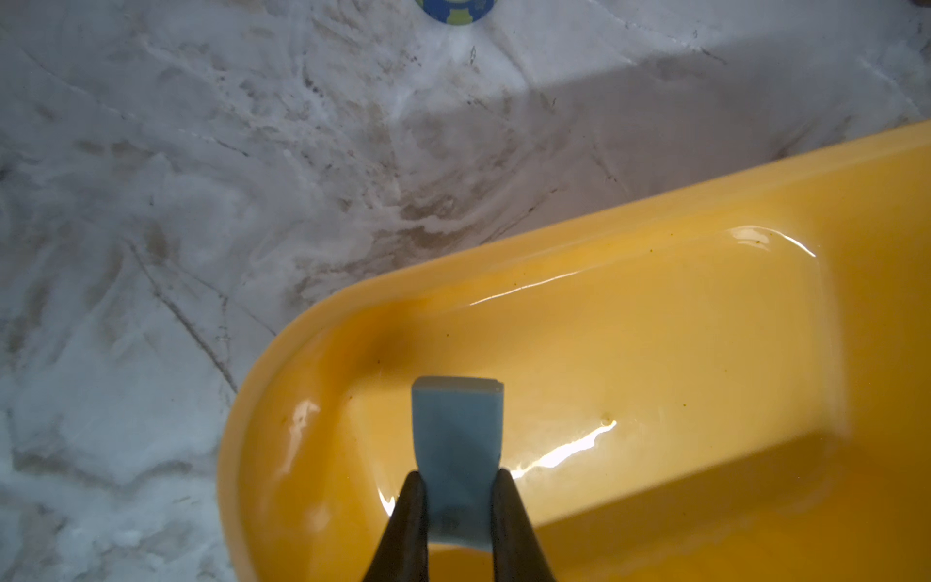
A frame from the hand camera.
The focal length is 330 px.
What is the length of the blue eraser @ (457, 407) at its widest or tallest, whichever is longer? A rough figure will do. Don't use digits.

forty-two millimetres

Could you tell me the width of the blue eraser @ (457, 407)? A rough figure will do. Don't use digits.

twenty-one millimetres

